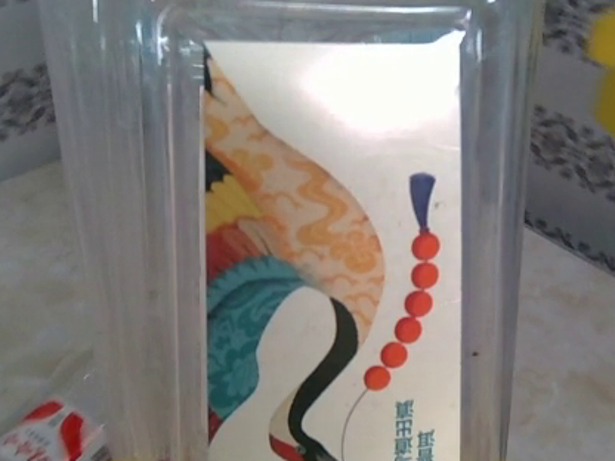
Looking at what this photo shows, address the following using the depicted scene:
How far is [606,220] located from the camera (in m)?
0.686

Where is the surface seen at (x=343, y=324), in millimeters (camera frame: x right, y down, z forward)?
(4, 11, 69)

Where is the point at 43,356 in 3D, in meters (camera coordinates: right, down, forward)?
(-0.218, 0.105, 0.475)

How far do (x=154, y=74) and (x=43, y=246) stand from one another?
0.565 m

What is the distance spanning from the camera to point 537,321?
1.847ft

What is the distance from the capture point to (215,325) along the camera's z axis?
2.67 inches

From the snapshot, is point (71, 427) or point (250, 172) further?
point (71, 427)

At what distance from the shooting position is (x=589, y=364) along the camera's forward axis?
1.727 feet

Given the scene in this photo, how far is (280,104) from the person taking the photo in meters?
0.067

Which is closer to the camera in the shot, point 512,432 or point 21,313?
point 512,432

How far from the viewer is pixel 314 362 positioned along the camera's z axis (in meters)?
0.069

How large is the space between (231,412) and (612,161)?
2.271 ft

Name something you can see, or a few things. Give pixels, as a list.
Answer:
- flat-sided clear bottle (330, 293)

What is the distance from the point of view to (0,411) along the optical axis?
0.433 metres

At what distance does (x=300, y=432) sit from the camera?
6.8 cm

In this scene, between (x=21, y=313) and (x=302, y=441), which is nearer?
(x=302, y=441)

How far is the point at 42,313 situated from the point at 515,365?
42.5 centimetres
